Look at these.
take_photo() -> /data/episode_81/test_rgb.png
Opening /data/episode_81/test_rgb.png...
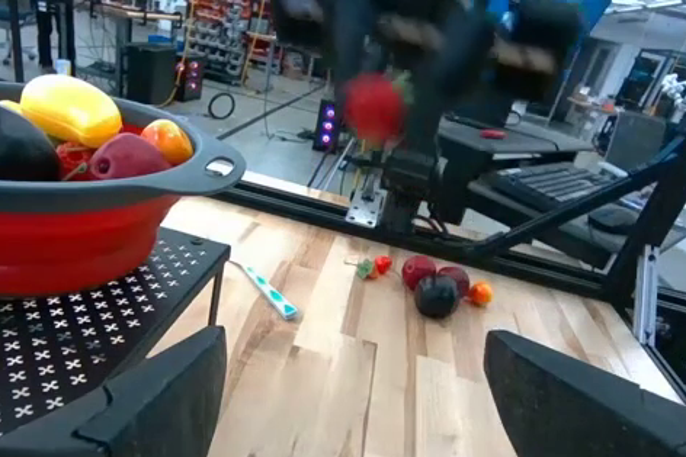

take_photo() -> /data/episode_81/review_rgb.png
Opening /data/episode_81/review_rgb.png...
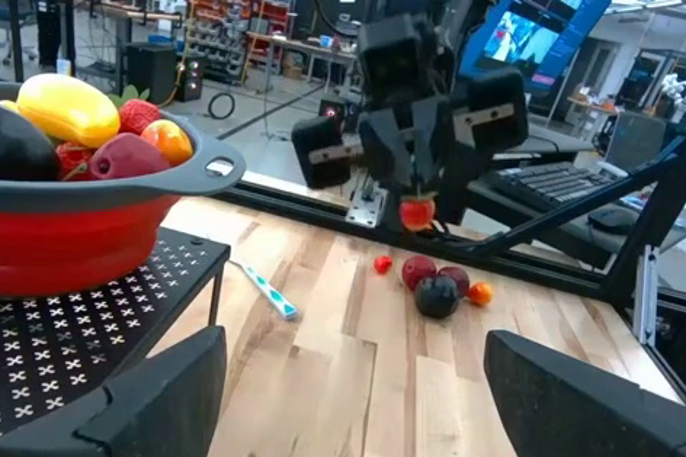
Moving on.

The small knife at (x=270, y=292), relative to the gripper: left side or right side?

Left.

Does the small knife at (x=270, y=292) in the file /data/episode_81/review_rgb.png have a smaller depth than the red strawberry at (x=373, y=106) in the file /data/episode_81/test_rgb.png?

No.

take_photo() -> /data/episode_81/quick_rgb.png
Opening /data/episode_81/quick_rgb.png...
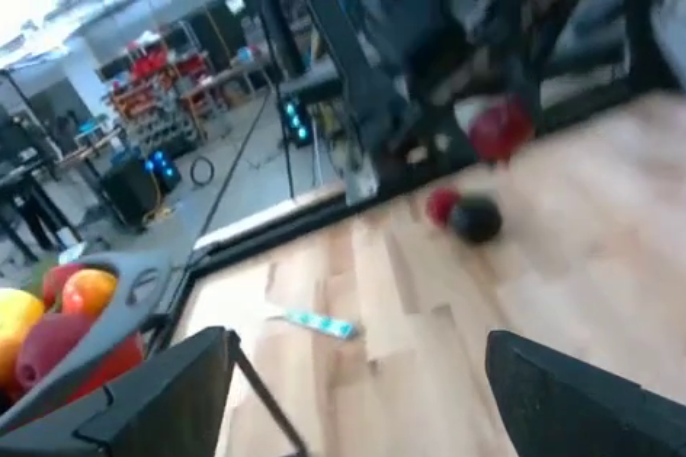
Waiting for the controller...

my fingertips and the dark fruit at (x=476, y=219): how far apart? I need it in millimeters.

423 mm.

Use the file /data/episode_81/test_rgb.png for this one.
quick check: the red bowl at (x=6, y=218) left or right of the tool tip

Left.

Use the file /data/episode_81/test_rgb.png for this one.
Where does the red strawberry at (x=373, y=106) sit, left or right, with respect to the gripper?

Right.

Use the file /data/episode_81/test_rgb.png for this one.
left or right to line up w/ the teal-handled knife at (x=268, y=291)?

Left.

